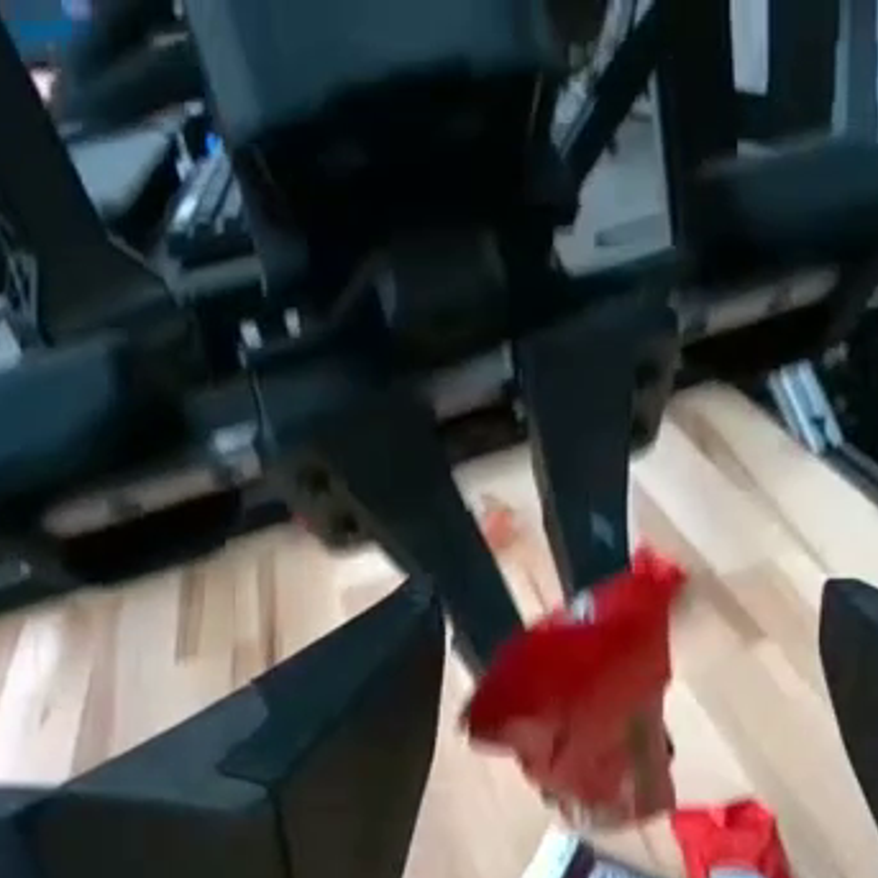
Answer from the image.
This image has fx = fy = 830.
(1) The red-wrapped candy at 738,869: left or right of the hand? Tell me briefly.
Solution: Right, I think.
(2) In the direction the gripper is pointing, how far off is the red-wrapped candy at 738,869? Tell me briefly.
Solution: About 10.8 cm.
(3) Is the red-wrapped candy at 738,869 higher or lower than the gripper's aim point in the wrist camera, and by what distance? Tell me briefly.
Solution: 15.5 cm down relative to the gripper axis.
